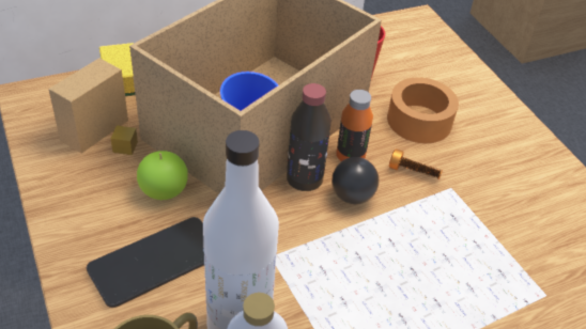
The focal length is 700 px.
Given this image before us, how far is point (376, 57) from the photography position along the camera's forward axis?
113.0cm

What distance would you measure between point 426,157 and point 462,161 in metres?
0.06

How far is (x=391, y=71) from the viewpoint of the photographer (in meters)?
1.22

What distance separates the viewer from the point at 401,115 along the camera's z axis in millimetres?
1080

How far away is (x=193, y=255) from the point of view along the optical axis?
90.7cm

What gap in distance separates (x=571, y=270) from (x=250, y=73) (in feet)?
1.71

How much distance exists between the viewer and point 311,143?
94.2cm

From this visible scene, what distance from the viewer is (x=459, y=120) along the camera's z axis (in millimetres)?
1142

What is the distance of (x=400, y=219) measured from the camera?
3.222 feet

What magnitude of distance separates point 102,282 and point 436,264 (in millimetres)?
427

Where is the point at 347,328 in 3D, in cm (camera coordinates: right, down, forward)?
(6.6, 19.9, 85.4)

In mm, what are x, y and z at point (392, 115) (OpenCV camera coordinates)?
(157, -77, 1101)

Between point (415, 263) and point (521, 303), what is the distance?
0.14m

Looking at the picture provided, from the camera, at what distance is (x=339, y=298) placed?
0.88m

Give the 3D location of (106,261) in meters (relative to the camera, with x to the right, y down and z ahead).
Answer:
(-0.232, 0.121, 0.894)

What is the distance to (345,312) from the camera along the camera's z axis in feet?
2.85
